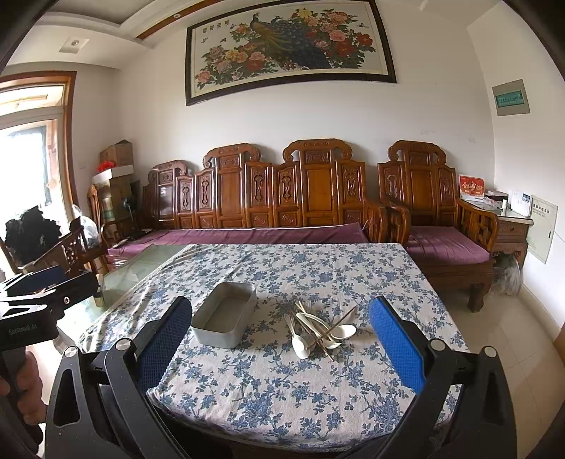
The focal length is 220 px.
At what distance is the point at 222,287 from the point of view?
0.631m

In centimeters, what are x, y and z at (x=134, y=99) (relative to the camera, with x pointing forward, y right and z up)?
(165.9, -166.5, 158.2)

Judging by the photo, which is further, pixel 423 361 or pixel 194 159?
pixel 194 159

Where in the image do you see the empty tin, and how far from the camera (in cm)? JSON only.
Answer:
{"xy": [226, 318], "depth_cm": 55.5}

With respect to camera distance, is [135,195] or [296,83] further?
[135,195]

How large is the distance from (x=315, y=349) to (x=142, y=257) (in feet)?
3.341

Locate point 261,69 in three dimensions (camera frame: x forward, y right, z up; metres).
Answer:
(1.386, -0.165, 1.384)

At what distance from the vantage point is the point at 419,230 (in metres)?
1.268

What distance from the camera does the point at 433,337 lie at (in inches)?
15.28

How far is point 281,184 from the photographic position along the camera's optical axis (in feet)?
5.336

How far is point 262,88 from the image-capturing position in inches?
57.68

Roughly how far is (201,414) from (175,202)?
1909mm

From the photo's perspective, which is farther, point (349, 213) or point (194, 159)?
point (194, 159)

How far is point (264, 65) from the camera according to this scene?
136.7 centimetres

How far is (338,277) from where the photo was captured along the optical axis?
709 mm

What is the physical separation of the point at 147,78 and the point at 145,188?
1.276 meters

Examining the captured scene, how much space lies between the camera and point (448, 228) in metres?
1.270

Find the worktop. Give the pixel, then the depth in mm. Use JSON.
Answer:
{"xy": [283, 388], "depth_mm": 342}

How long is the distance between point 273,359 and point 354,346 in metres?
0.181
